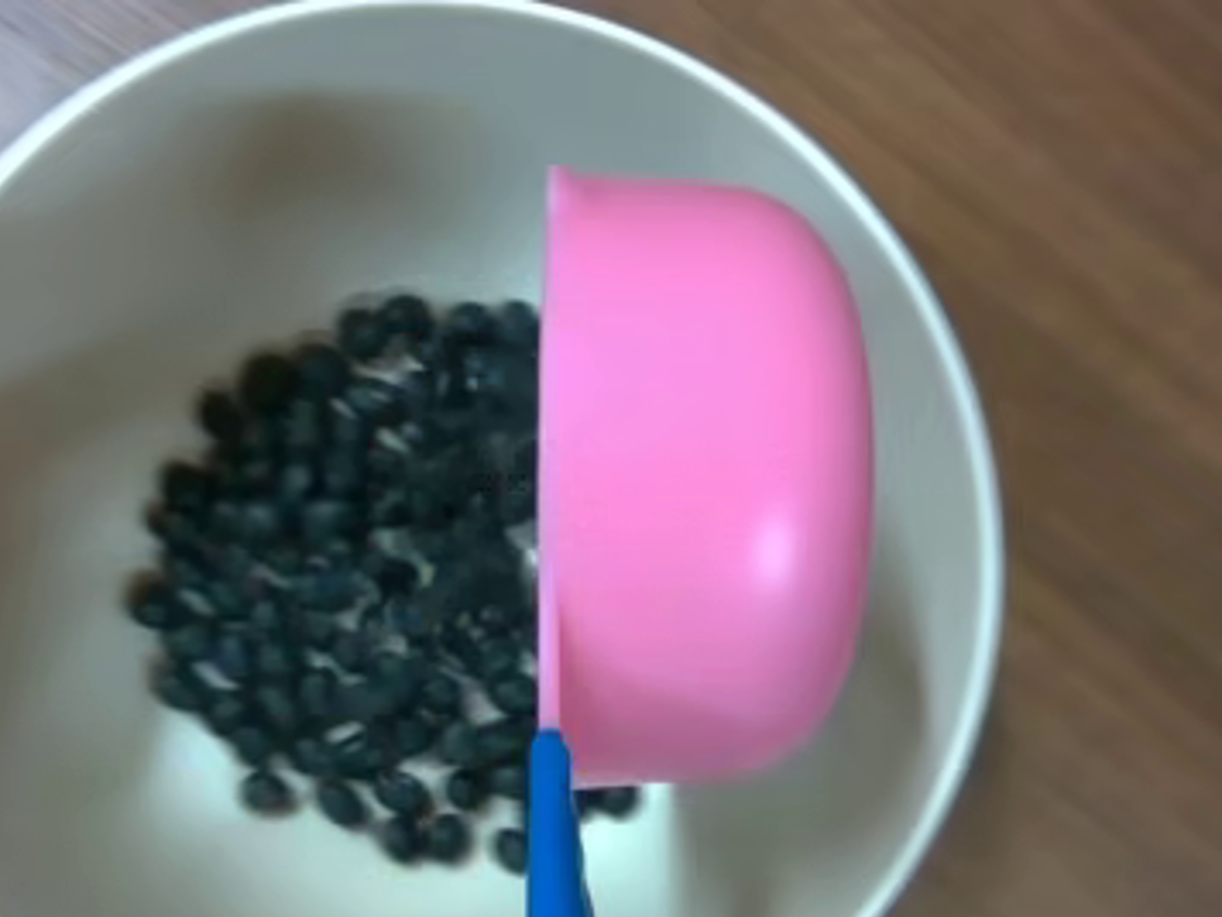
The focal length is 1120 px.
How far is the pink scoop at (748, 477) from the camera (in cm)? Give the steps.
Real size ≈ 3.4 cm
Edge pixels: (540, 477), (870, 477)
Size in pixels = 870 - 540 = 330 px
Depth = focal length · real size / size in pixels = 1120 · 3.4 / 330 = 11.5 cm
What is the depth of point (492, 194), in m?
0.21
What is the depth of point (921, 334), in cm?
17.1
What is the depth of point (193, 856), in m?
0.20
